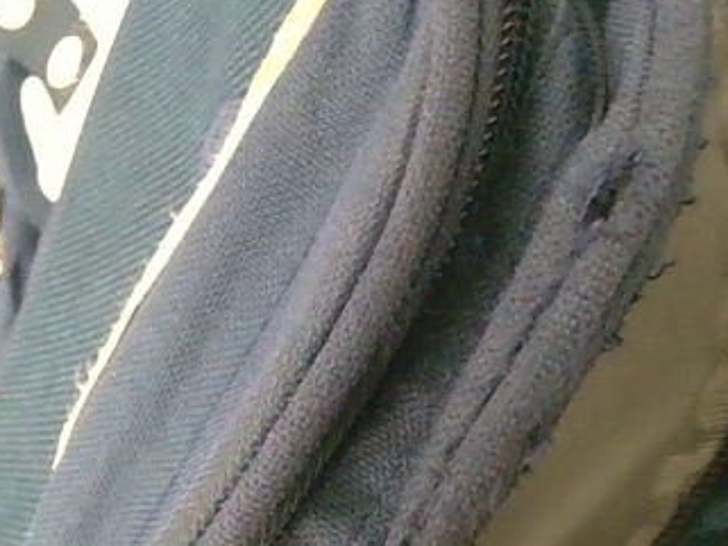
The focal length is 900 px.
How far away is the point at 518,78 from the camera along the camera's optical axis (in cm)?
8.6

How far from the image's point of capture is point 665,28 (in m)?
0.082

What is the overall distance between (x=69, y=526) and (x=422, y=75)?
0.077m

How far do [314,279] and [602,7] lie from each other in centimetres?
3.9

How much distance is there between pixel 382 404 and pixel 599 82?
0.121ft

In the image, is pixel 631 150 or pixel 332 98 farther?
pixel 332 98

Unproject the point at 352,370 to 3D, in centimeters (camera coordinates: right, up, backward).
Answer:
(-0.1, -0.9, -8.2)

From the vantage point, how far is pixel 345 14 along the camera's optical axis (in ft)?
0.324

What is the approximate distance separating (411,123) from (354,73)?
0.051 ft

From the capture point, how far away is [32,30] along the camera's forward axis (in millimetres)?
276

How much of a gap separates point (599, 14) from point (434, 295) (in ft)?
0.105

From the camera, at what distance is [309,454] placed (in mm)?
83

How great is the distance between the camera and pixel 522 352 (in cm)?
7.5

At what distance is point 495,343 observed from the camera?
0.077 metres

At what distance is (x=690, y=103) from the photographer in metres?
0.079

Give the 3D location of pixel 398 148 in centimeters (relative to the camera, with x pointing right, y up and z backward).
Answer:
(0.3, 1.2, -8.5)

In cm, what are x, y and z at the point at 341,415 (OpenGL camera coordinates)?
(-0.2, -1.3, -8.3)

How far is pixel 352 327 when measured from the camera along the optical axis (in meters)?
0.082

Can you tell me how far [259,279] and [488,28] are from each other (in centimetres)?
3.7
